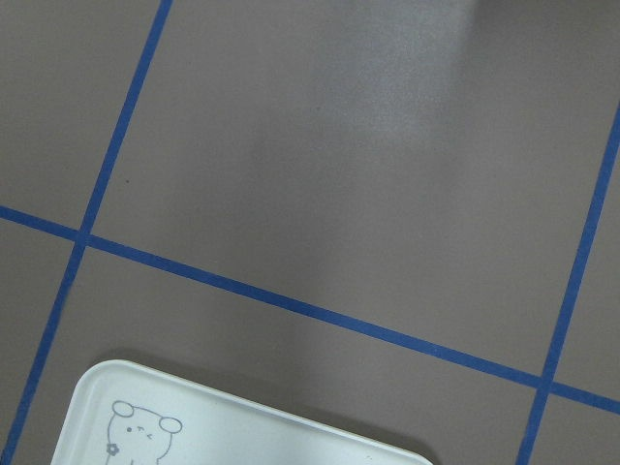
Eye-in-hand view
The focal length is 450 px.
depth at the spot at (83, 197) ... 38.0 cm.
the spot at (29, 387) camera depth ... 37.3 cm.
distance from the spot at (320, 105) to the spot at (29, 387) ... 34.0 cm.
